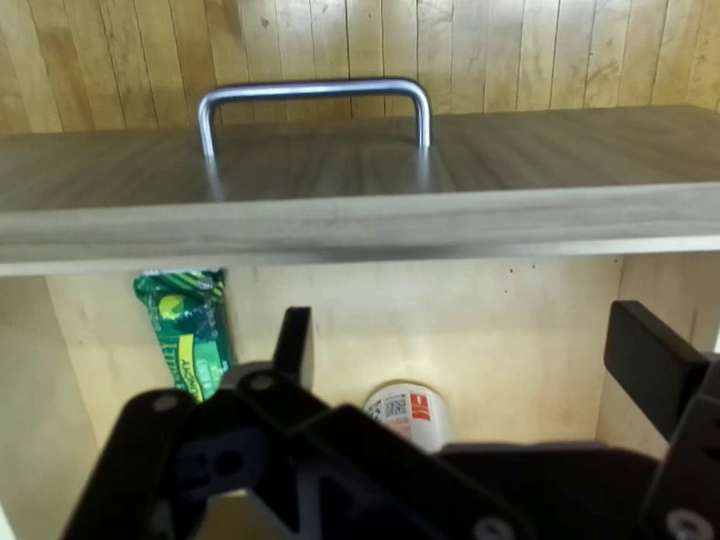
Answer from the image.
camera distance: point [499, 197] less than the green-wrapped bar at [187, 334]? yes
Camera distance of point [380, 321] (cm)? 33.4
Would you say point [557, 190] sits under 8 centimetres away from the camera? no
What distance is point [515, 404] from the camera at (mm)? 358
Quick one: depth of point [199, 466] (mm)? 110
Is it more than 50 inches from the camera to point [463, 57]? no
